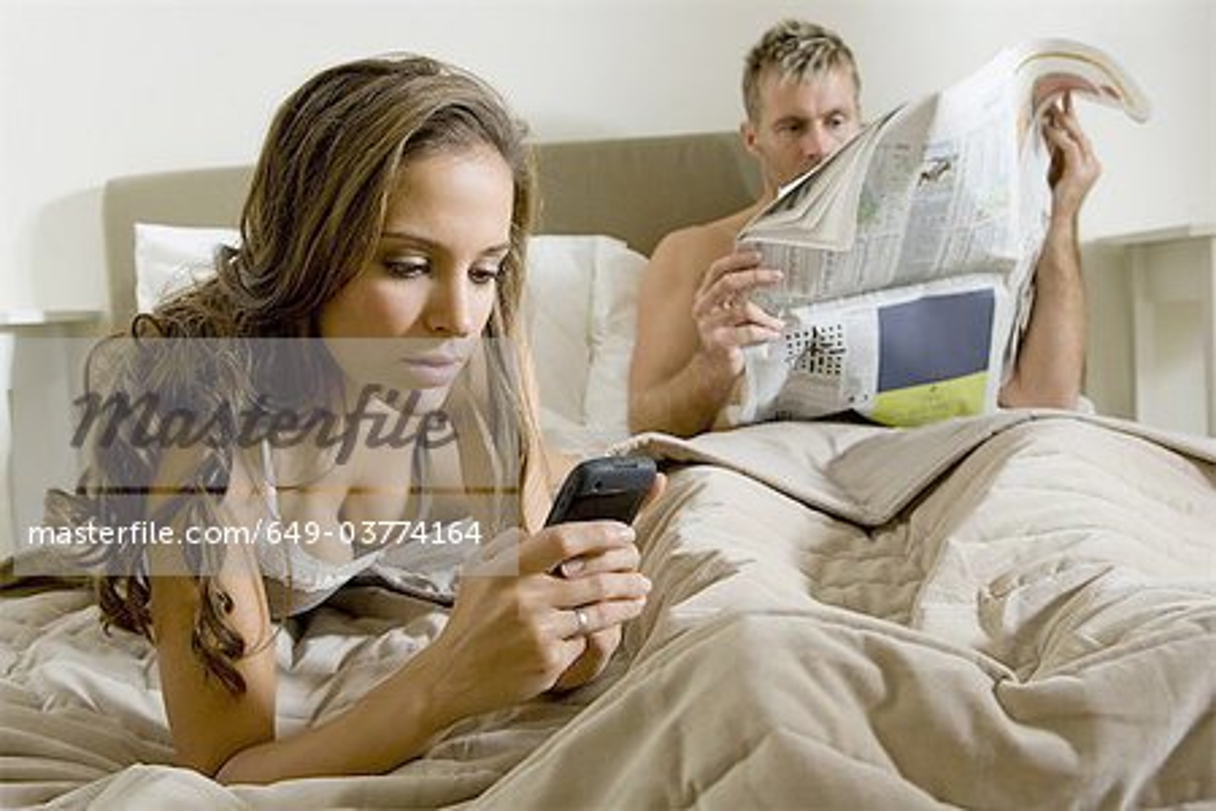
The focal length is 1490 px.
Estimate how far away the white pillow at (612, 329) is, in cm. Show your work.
Opposite edges: (627, 246), (607, 443)
True size: about 24.0 cm
Size in pixels = sqrt((627 - 607)^2 + (443 - 246)^2) = 198 px
Depth = focal length * true size / size in pixels = 1490 * 24.0 / 198 = 180.6 cm
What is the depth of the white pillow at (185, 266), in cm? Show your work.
Opposite edges: (133, 244), (239, 244)
True size: about 12.9 cm
Size in pixels = 239 - 133 = 106 px
Depth = focal length * true size / size in pixels = 1490 * 12.9 / 106 = 181.3 cm
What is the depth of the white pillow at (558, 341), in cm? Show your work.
Opposite edges: (562, 236), (555, 414)
True size: about 21.7 cm
Size in pixels = sqrt((562 - 555)^2 + (414 - 236)^2) = 178 px
Depth = focal length * true size / size in pixels = 1490 * 21.7 / 178 = 181.6 cm
